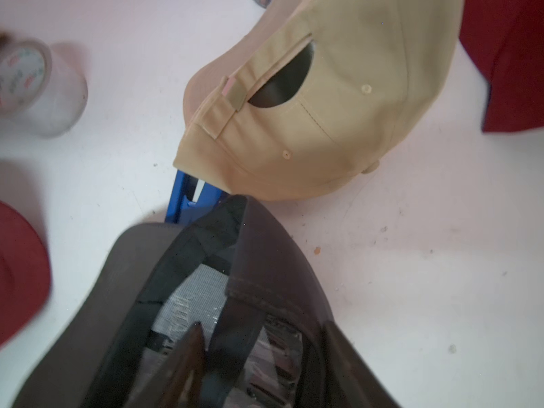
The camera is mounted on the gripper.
Prompt: From this vantage point, how far off is point (397, 202) (mm)?
Response: Approximately 220 mm.

Prompt: Work out which of point (137, 176) and point (493, 66) is closer to the camera.
Response: Point (493, 66).

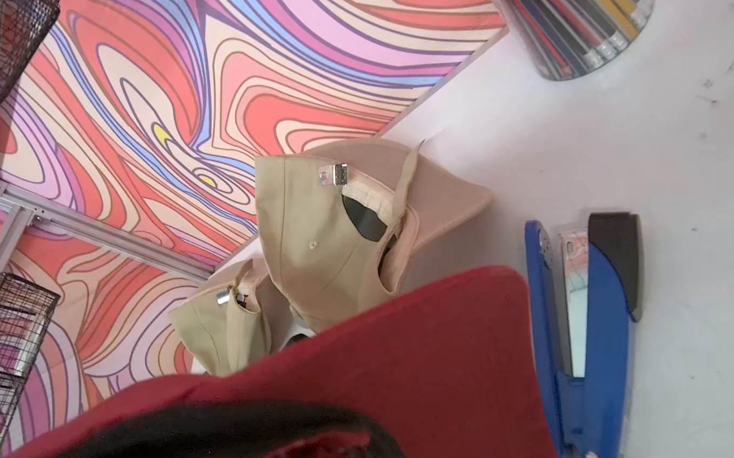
Prompt: From this vantage point, how far off is point (625, 187) (mm)?
Response: Approximately 290 mm.

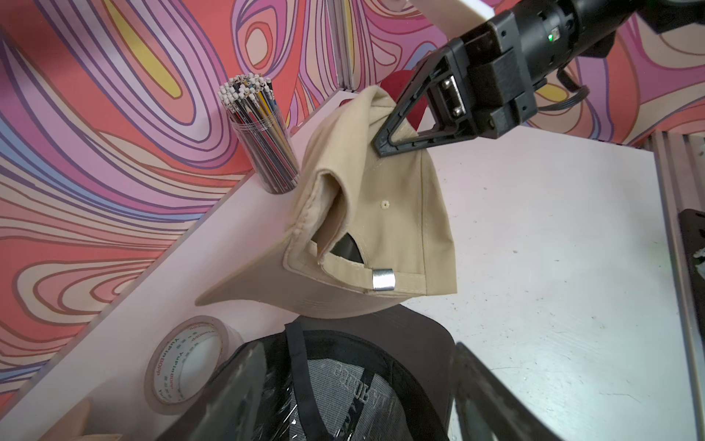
Prompt: From this vantage point, how far off is point (531, 174) (mm)?
Response: Approximately 456 mm.

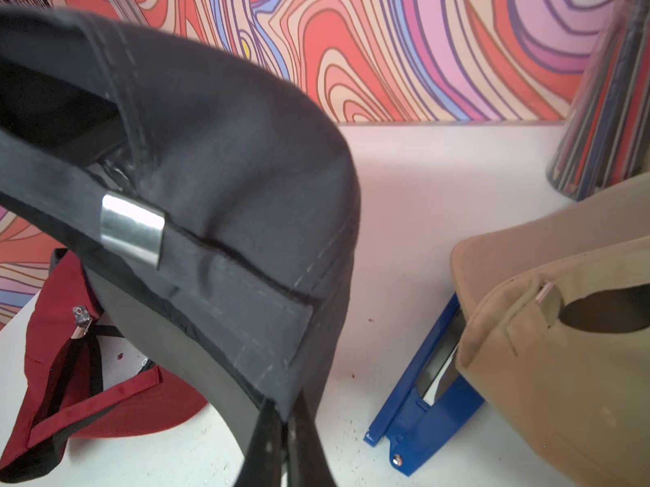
Prompt: From this vantage point, how far off is point (511, 396) (mm)?
Response: Approximately 160 mm.

